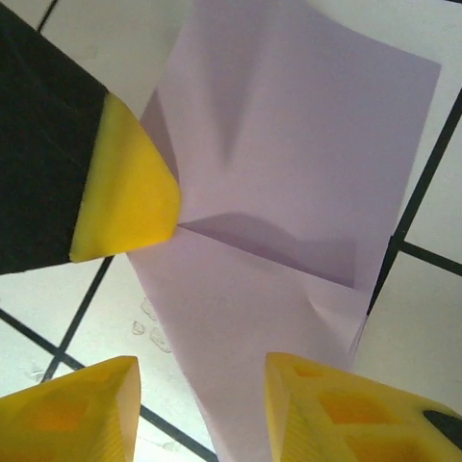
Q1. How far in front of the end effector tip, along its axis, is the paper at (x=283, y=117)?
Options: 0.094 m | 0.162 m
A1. 0.094 m

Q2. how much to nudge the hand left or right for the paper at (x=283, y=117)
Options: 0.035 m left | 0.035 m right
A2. 0.035 m right

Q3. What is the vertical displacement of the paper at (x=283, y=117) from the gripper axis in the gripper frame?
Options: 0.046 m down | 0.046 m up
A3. 0.046 m up

